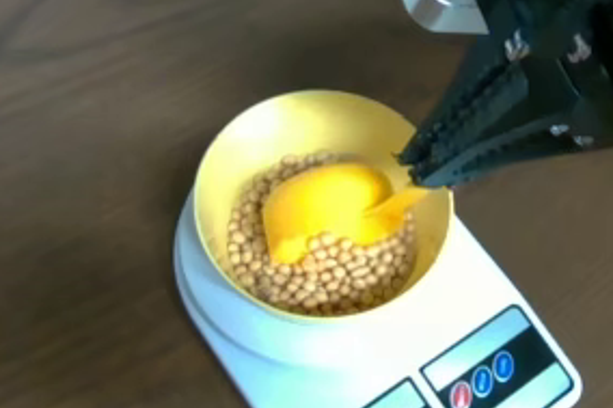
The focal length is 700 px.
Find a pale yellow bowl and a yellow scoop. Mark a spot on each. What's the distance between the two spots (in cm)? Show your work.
Pale yellow bowl: pixel (314, 121), depth: about 34.8 cm
Yellow scoop: pixel (337, 199), depth: about 29.5 cm
Offset in the image plane: about 4.8 cm
Depth offset = 34.8 - 29.5 = 5.3 cm
Distance = sqrt(offset in the image plane^2 + depth offset^2) = sqrt(4.8^2 + 5.3^2) = 7.2 cm
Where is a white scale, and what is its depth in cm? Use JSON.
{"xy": [400, 398], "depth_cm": 35.5}
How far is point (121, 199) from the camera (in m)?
0.403
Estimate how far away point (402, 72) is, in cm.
46.1
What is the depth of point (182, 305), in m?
0.383
